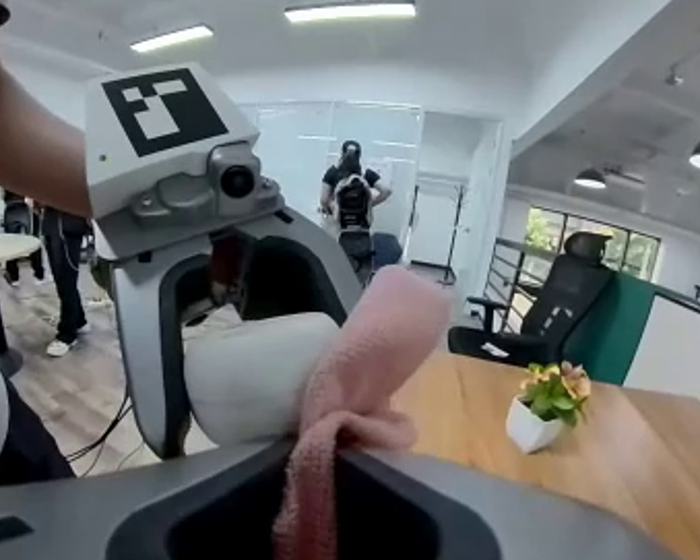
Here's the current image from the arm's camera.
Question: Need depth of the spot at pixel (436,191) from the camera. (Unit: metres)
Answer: 4.931

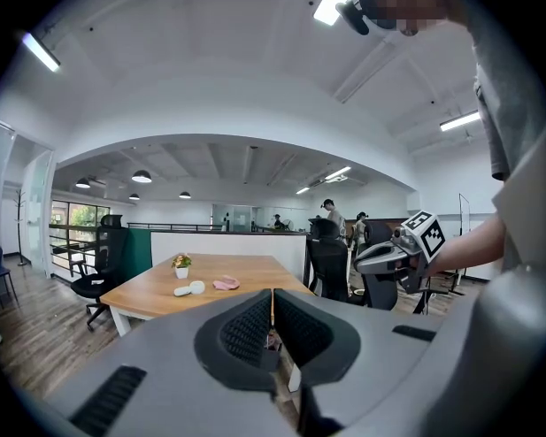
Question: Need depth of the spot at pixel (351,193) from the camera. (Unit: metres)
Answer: 4.712

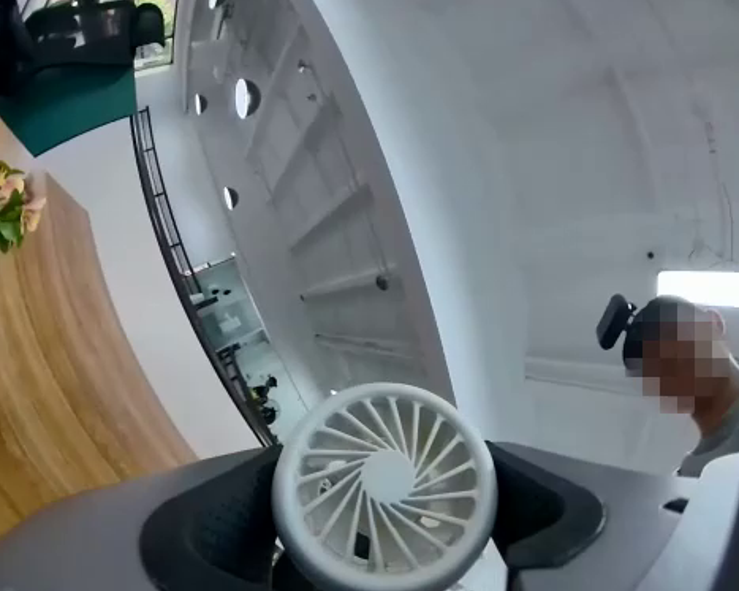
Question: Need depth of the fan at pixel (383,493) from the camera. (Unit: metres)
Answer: 0.070

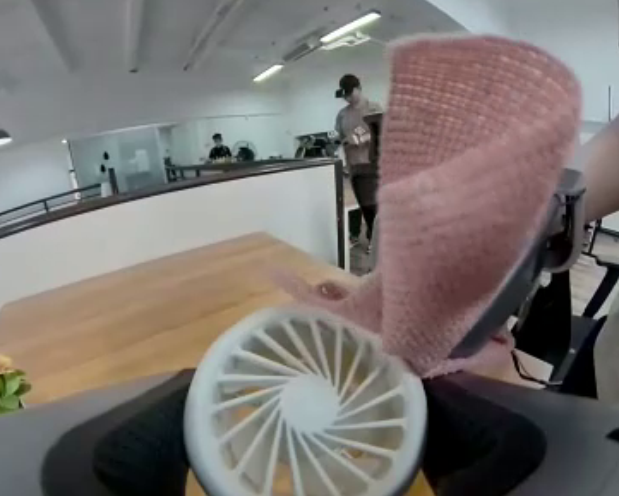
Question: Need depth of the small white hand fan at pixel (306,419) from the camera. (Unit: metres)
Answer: 0.082

